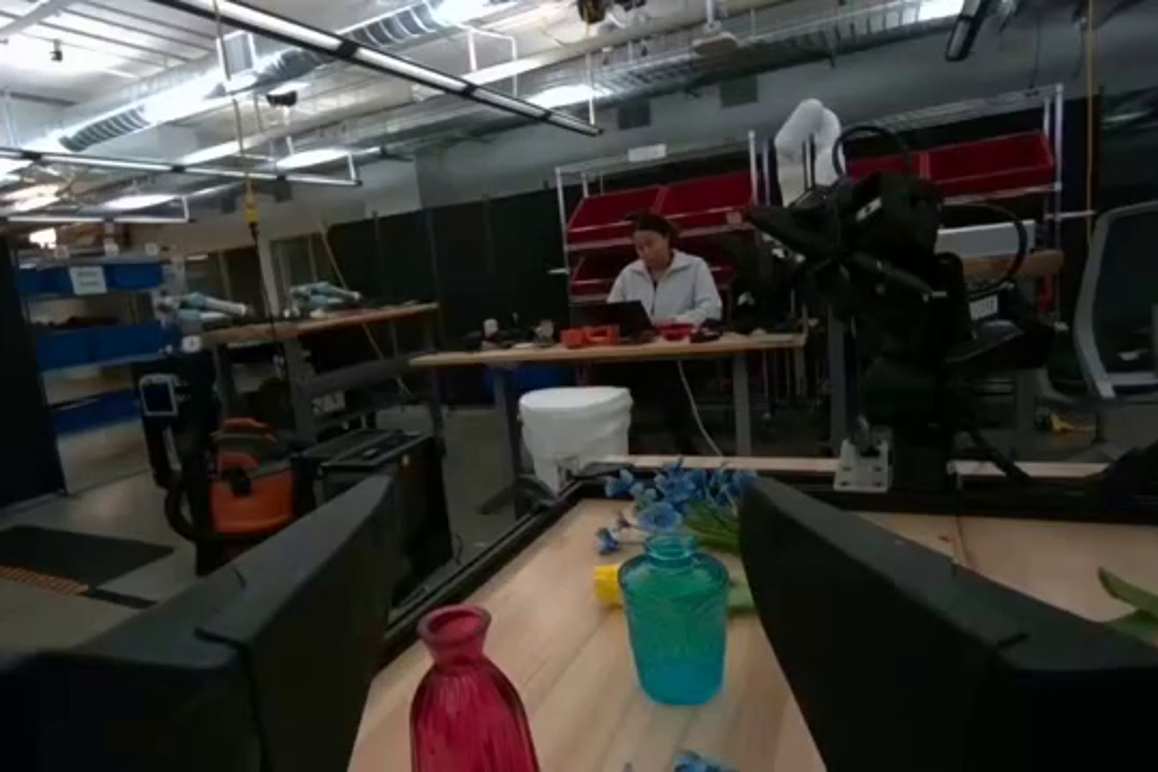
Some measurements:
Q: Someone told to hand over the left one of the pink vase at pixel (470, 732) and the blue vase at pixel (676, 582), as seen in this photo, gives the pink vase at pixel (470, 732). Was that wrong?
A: no
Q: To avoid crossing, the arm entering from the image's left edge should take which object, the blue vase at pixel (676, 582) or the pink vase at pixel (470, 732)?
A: the pink vase
